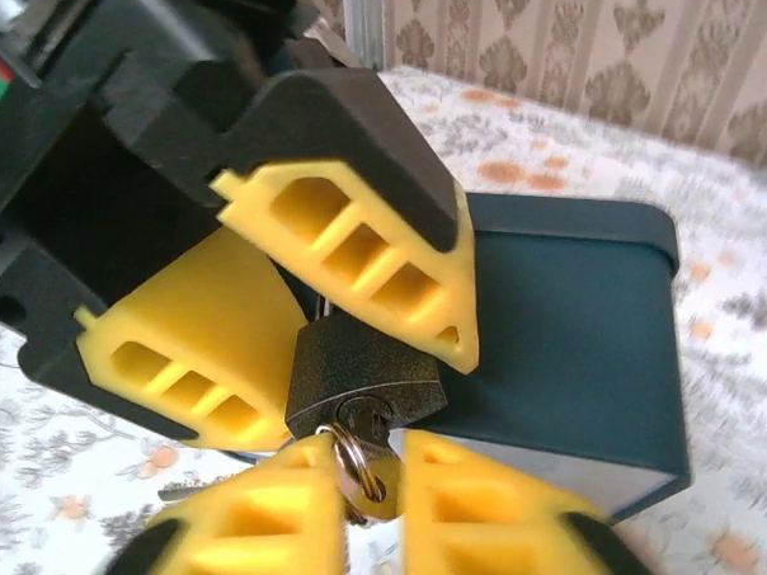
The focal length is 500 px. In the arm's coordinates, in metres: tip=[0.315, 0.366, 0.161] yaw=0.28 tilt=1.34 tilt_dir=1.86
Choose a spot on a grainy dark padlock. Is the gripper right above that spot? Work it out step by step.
Grainy dark padlock: pixel (362, 378)
Going straight down, the gripper lands at: (370, 460)
Offset right in the image: about -0.001 m
Offset up in the image: about 0.013 m
Image right, in the arm's axes = (cos(yaw), sin(yaw)) = (cos(0.28), sin(0.28)) = (0.961, 0.276)
Image up, in the arm's axes = (-sin(yaw), cos(yaw)) = (-0.276, 0.961)
Move = offset right * image right + offset up * image up = -0.001 * (0.961, 0.276) + 0.013 * (-0.276, 0.961) = (-0.005, 0.012) m
Target = tip + move = (0.315, 0.366) + (-0.005, 0.012) = (0.310, 0.378) m
Distance to move = sqrt((-0.005)^2 + 0.012^2) = 0.013 m
Lined up (within 0.02 m)? 0.013 < 0.02, so yes
